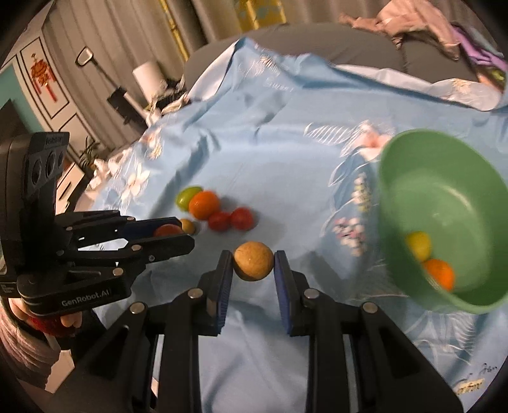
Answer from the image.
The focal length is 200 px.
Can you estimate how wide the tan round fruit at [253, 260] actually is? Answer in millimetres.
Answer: 24 millimetres
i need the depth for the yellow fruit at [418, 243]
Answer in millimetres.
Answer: 128 millimetres
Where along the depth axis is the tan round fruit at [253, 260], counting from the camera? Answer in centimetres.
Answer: 10.7 centimetres
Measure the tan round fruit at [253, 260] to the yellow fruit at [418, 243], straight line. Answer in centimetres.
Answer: 15.2 centimetres
